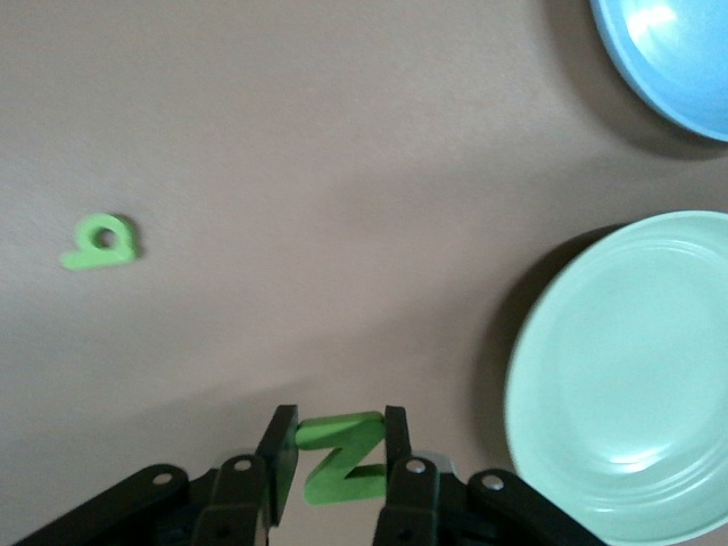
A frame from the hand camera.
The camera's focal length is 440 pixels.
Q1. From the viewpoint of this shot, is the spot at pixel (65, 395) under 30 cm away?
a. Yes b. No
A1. a

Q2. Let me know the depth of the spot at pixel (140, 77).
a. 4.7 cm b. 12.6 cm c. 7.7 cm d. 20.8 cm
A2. d

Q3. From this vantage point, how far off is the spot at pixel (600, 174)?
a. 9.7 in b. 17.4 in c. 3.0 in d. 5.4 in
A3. a

